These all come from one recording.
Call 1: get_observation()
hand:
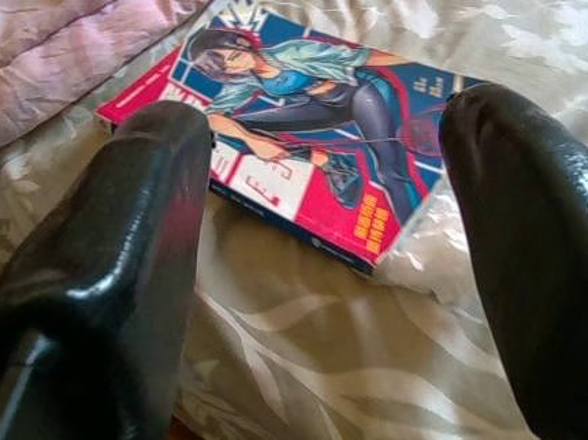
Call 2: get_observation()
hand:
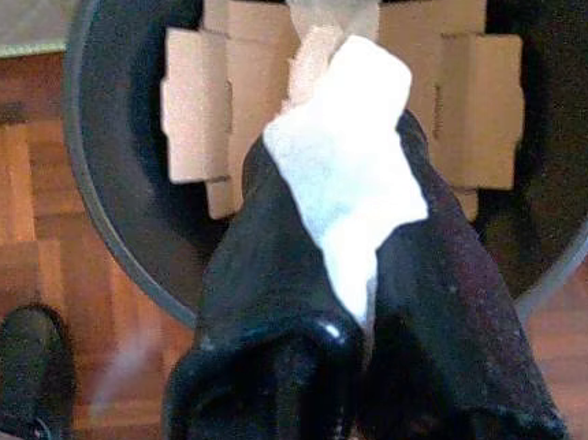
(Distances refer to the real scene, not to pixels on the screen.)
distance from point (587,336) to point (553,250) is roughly 13 in
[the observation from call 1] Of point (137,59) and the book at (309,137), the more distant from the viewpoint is point (137,59).
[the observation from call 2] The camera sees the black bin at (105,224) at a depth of 11 in.
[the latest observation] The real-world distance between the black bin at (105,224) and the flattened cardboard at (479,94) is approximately 9 in.
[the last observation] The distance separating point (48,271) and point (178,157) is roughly 12 in.
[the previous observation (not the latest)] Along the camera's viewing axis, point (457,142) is 4 in out.
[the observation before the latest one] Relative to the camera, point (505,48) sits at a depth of 15 in.
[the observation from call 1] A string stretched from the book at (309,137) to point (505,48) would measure 7 in.
